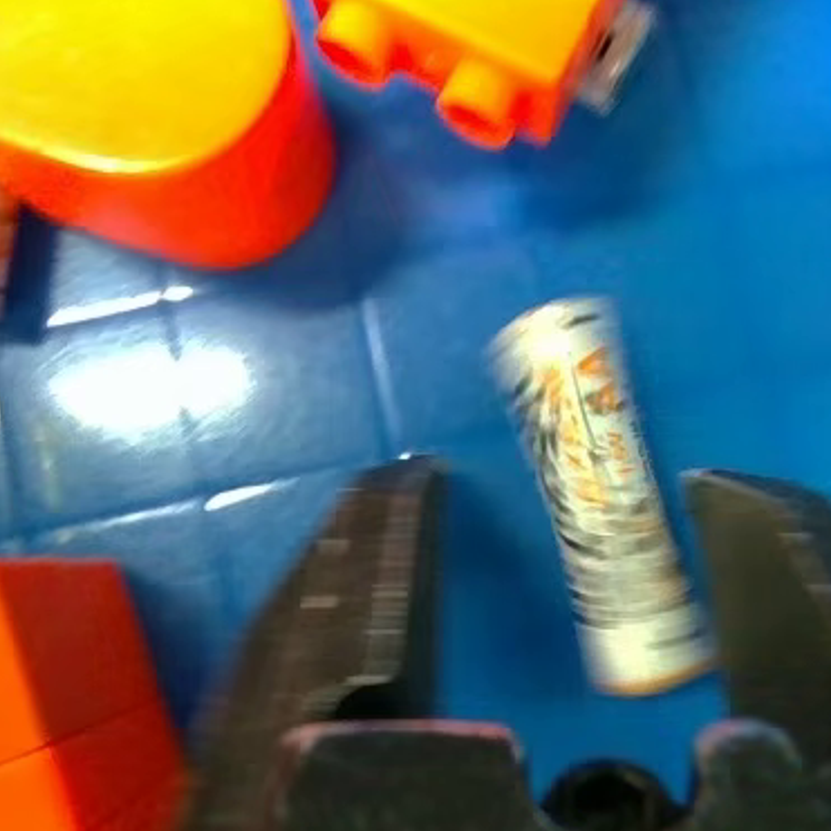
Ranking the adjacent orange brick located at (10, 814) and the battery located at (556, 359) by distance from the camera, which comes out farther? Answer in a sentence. In this photo, of the adjacent orange brick located at (10, 814) and the battery located at (556, 359), the more distant one is the battery.
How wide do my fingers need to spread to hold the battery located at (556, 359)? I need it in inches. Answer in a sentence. The true width of the battery located at (556, 359) is 0.5 inches.
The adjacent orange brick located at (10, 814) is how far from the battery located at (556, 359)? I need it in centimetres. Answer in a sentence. The segment joining the battery located at (556, 359) and the adjacent orange brick located at (10, 814) has a length of 7.4 centimetres.
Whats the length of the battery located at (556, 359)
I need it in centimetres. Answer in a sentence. The length of the battery located at (556, 359) is about 4.8 centimetres.
